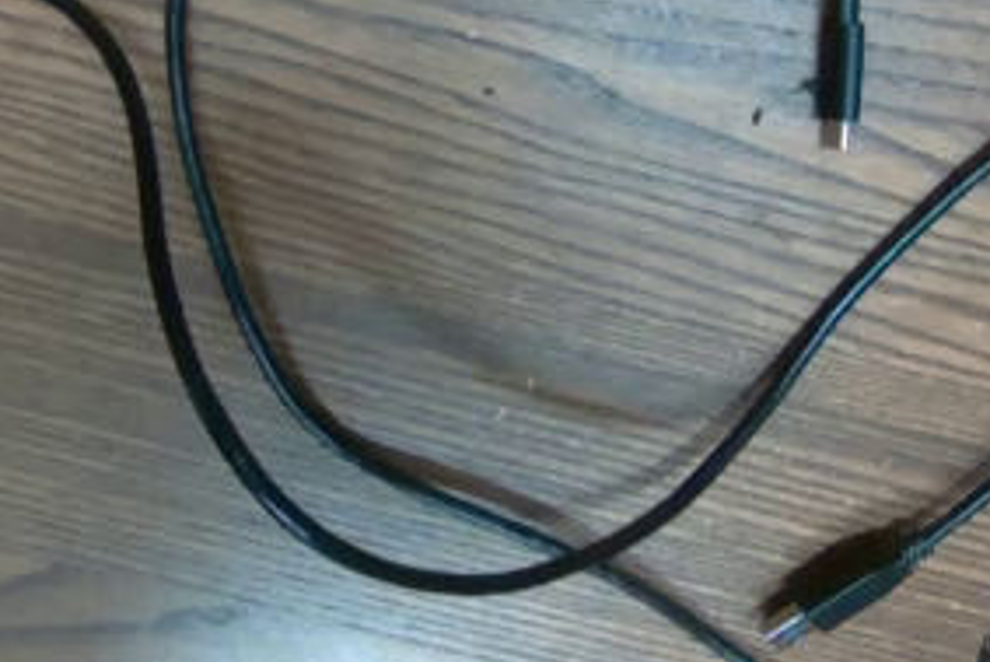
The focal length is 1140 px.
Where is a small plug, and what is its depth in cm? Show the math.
Position in the image: (848, 576)
Endpoints: (764, 633), (915, 532)
Size in the image = √((915 - 764)² + (633 - 532)²) = 182 px
True size ≈ 4.7 cm
Depth = focal length × true size / size in the image = 1140 × 4.7 / 182 = 29.4 cm
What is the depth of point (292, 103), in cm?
27.6
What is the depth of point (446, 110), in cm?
27.5
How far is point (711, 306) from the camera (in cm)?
28.4
